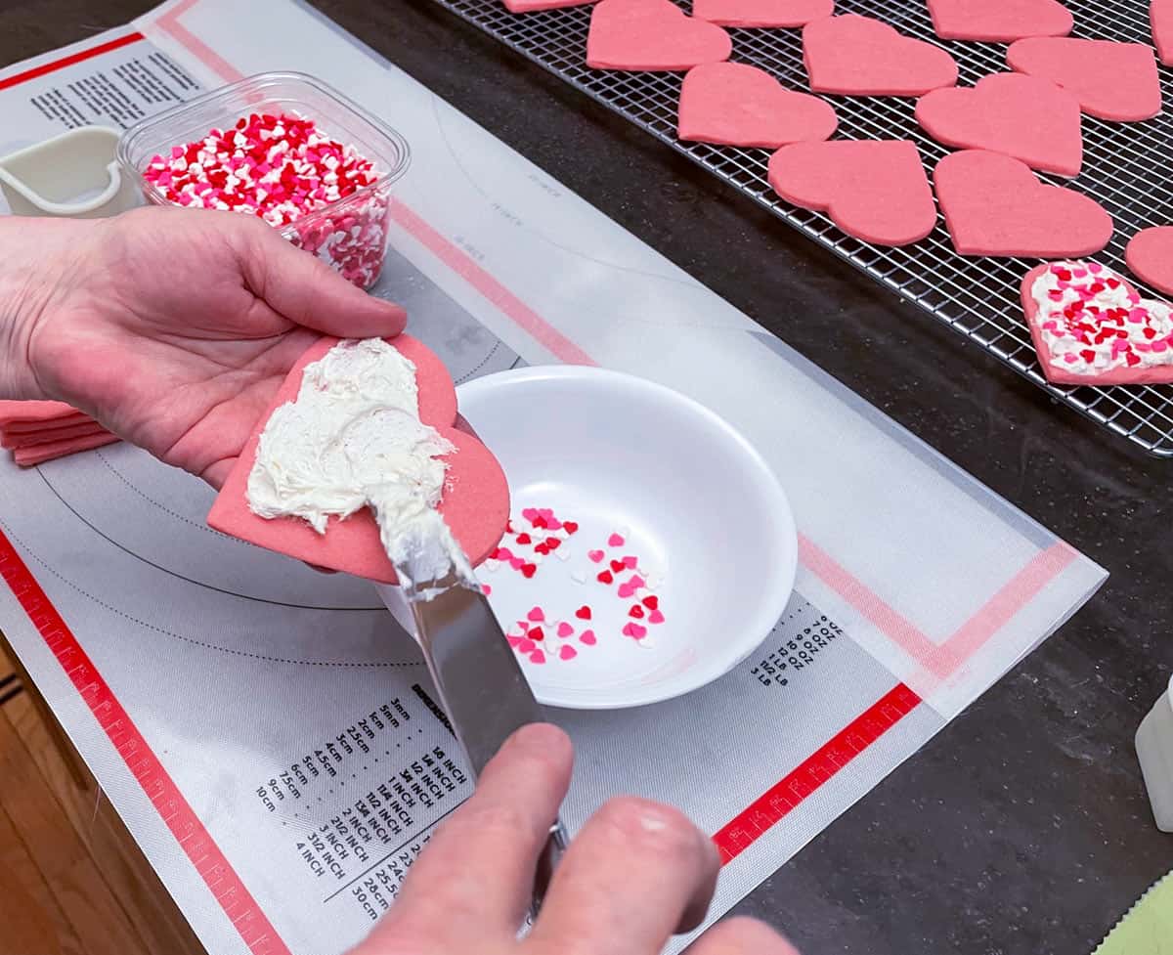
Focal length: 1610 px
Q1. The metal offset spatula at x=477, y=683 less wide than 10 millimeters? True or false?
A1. false

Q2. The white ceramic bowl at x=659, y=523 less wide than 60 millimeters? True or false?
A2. false

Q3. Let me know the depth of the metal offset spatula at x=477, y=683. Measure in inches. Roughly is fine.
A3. 17 inches

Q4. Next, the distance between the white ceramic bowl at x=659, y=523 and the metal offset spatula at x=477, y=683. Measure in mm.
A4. 166 millimeters

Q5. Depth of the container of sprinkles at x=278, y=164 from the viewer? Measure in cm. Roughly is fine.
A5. 66 centimeters

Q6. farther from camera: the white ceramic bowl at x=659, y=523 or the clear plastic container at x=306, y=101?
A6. the clear plastic container

